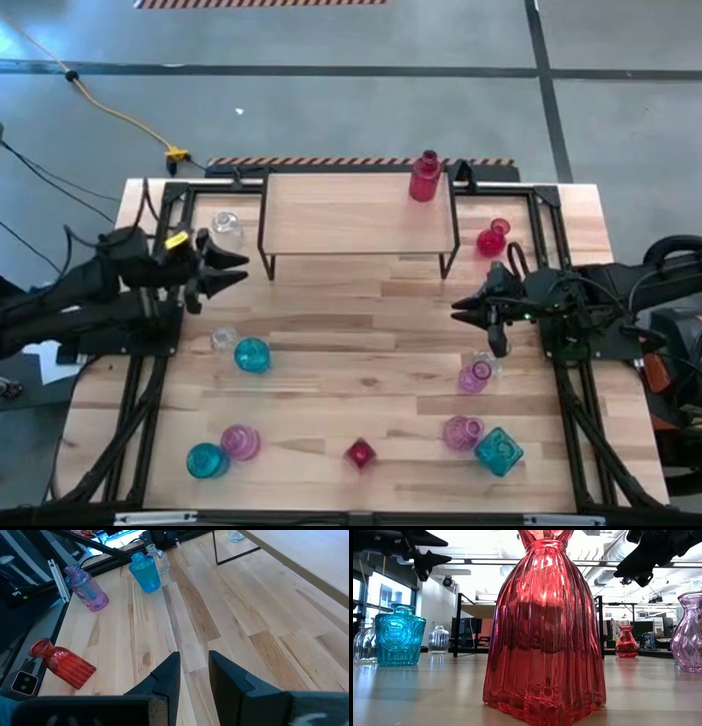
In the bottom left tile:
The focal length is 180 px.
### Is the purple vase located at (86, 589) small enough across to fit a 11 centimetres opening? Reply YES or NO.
YES

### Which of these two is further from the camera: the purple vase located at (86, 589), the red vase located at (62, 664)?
The purple vase is further.

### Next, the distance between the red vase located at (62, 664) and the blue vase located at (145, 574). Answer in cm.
I'd say 27.9 centimetres.

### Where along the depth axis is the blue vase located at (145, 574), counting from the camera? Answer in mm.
The camera is 459 millimetres from the blue vase located at (145, 574).

